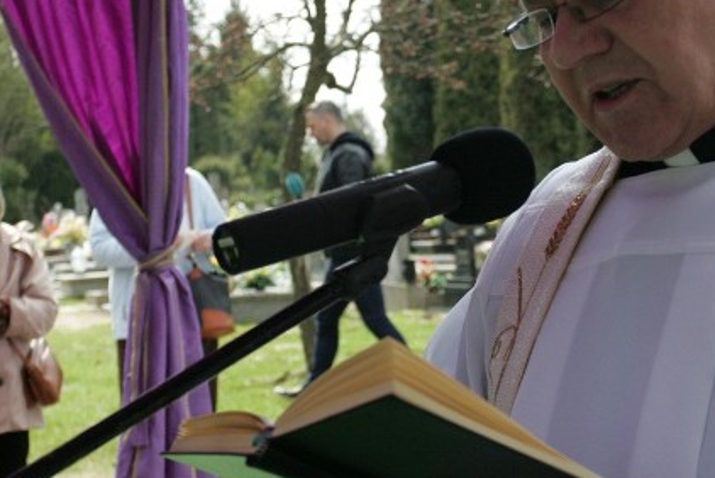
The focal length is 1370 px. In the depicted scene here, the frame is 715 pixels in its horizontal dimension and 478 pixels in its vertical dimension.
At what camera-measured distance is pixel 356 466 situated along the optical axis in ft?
4.20

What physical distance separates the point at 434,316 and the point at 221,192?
2352 centimetres

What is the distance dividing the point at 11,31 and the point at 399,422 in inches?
147

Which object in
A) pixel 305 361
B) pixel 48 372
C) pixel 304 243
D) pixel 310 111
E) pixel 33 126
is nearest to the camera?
pixel 304 243

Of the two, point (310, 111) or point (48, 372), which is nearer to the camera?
point (48, 372)

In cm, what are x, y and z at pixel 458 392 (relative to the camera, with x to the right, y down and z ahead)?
(9, 14, 121)

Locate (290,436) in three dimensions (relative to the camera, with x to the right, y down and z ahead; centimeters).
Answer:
(-6, 17, 121)

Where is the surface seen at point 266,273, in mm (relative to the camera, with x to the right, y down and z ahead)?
(-1046, 404, 15902)

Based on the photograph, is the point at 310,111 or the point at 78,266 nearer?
the point at 310,111

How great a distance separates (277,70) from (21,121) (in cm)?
3045

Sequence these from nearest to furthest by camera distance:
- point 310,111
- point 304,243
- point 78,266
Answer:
point 304,243 < point 310,111 < point 78,266

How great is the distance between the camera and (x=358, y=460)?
4.13 ft

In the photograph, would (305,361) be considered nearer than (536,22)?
No

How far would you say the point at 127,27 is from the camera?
4.65m

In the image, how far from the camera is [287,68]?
12.1 metres

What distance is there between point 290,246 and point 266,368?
10.9m

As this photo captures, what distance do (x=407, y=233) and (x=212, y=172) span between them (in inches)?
1583

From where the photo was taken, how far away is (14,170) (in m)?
41.6

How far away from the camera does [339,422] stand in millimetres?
1160

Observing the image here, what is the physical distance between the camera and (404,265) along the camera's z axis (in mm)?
18491

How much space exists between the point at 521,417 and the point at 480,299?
0.30 metres

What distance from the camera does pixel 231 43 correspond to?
1240 cm

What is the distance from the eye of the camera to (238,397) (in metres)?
10.6
